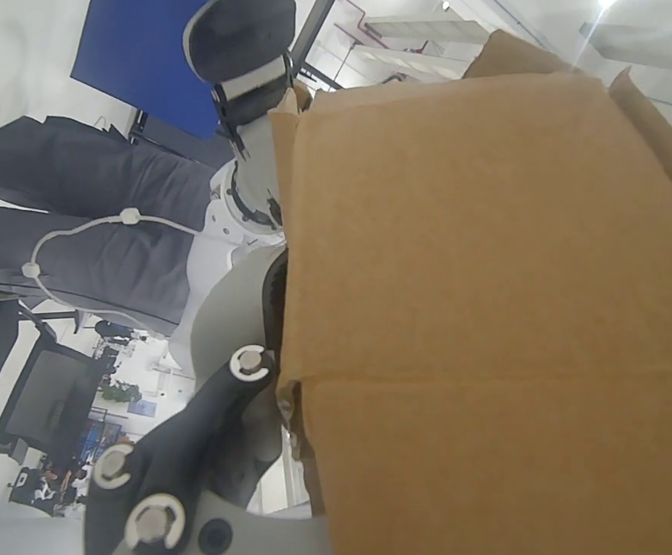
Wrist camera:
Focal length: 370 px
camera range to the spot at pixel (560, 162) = 95mm
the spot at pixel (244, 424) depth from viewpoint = 78mm
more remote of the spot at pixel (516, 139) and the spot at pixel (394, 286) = the spot at pixel (516, 139)
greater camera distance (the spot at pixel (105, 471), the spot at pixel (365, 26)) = the spot at pixel (365, 26)
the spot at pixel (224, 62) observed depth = 183mm
